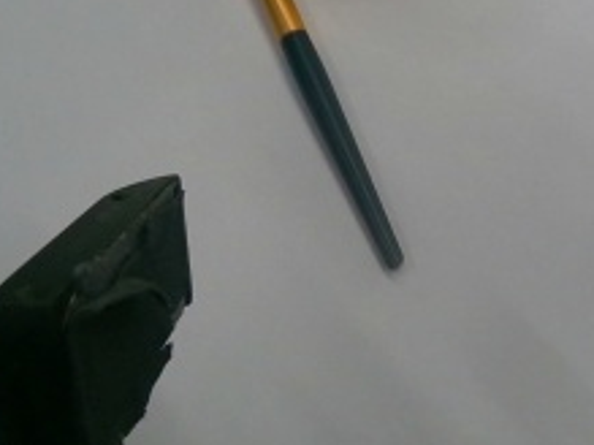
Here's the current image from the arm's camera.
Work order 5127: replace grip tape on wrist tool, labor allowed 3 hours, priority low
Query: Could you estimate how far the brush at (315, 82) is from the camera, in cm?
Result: roughly 22.6 centimetres
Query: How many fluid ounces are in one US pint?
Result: 16 US fluid ounces
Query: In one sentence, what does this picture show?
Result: It shows a thin green and gold handle, like that of a paintbrush, on a pale surface, with a dark gripper finger at the lower left.
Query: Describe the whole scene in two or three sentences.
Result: A slim, tapered dark green handle with a gold-colored section at its upper end lies on a plain, pale surface. At the lower left, a dark, worn-looking gripper finger with ragged edges reaches into view. The lighting is dim and the picture is a little blurry.
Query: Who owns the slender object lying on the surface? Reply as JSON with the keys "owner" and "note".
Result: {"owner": null, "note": "The photo can't show who owns it."}
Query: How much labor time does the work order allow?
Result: The work order allows 3 hours of labor.
